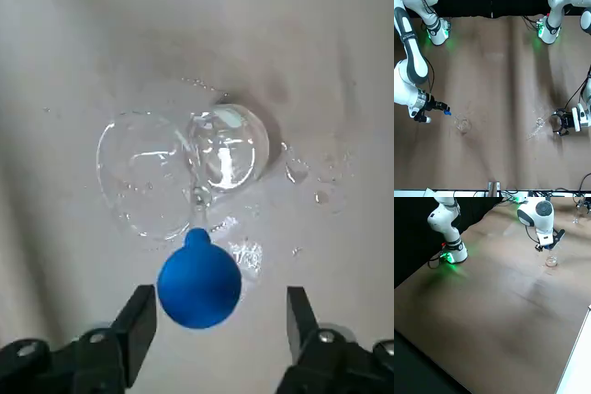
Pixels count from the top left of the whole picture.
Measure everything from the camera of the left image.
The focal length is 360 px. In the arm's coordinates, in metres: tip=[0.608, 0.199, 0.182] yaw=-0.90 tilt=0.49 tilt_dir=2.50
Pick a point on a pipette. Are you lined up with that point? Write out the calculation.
Pipette: pixel (198, 277)
Going straight down, the gripper lands at: (222, 299)
Gap right in the image ≈ 0.001 m
Gap up in the image ≈ 0.019 m
Image right, in the arm's axes = (cos(yaw), sin(yaw)) = (cos(-0.90), sin(-0.90)) = (0.622, -0.783)
Image up, in the arm's axes = (-sin(yaw), cos(yaw)) = (0.783, 0.622)
Move = gap right × image right + gap up × image up = 0.001 × (0.622, -0.783) + 0.019 × (0.783, 0.622) = (0.015, 0.011) m
New position = tip + move = (0.608, 0.199) + (0.015, 0.011) = (0.623, 0.210) m
Length of the move = √(0.015² + 0.011²) = 0.019 m
Lined up (within 0.02 m)? 0.019 < 0.02, so yes
